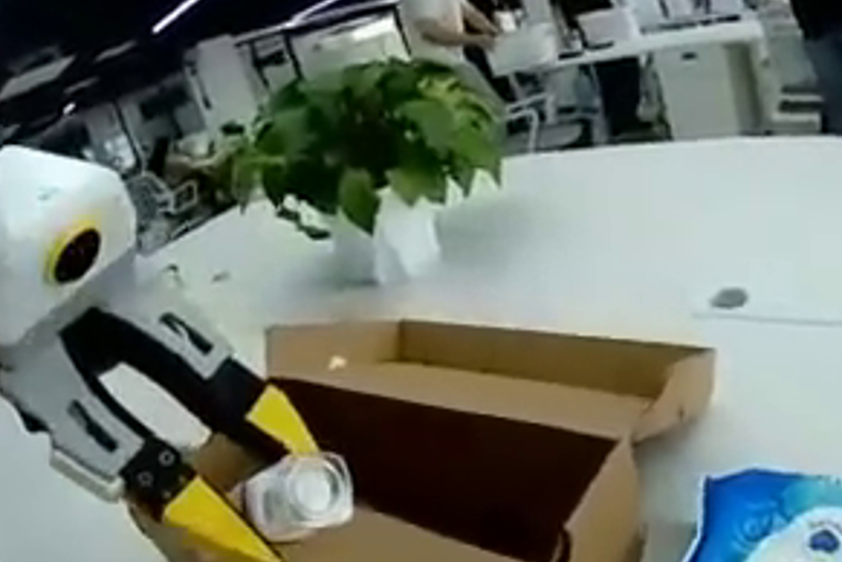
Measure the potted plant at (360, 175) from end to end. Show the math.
True size ≈ 27.5 cm
Endpoints: (318, 237), (436, 64)
Size in pixels = √((436 − 318)² + (237 − 64)²) = 209 px
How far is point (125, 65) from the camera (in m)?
5.196
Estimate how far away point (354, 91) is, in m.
0.684
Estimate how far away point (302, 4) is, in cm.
536.9
